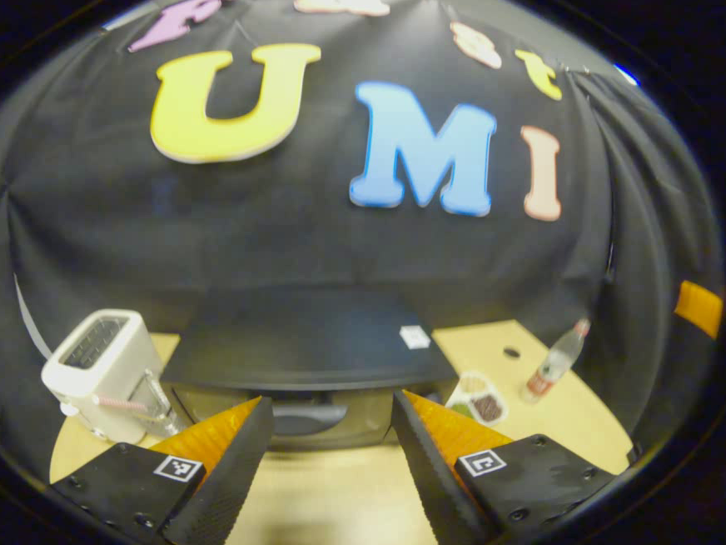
Q1. For the spot at 425,262 and the spot at 208,472, which is farther from the camera?
[A] the spot at 425,262
[B] the spot at 208,472
A1. A

Q2. For the spot at 476,153 and the spot at 230,227, which is farther from the camera?
[A] the spot at 476,153
[B] the spot at 230,227
A2. A

Q3. For the spot at 413,287 and the spot at 463,393, which is farther from the camera?
[A] the spot at 413,287
[B] the spot at 463,393
A3. A

Q4. Could you estimate how far the spot at 509,135 is from the camera?
[A] 10.2 in
[B] 21.6 in
A4. B

Q5. The spot at 476,153 from the spot at 230,227, distance?
[A] 12.0 in
[B] 23.5 in
[C] 6.2 in
A5. B

